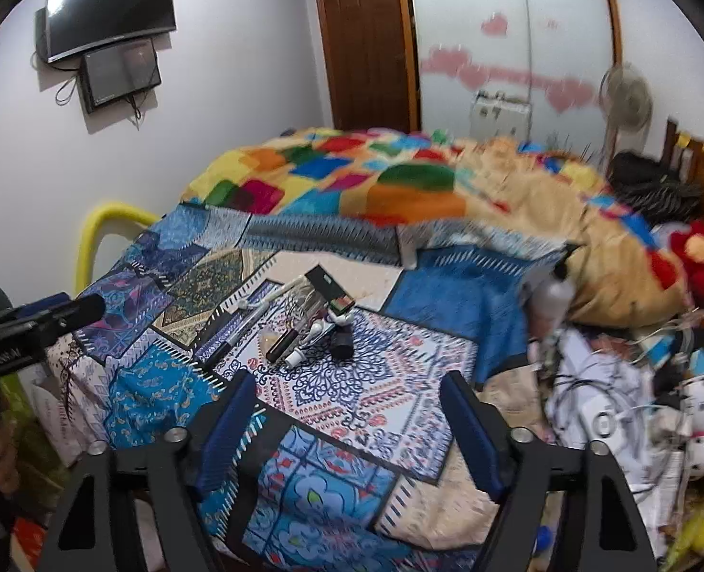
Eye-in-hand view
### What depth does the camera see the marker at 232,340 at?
36.4cm.

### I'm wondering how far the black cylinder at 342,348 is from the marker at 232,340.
15.6cm.

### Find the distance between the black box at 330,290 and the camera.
35.0cm.

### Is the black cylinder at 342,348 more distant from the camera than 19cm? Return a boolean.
True

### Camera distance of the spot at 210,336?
36.7cm.

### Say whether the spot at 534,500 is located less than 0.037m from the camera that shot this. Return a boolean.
False

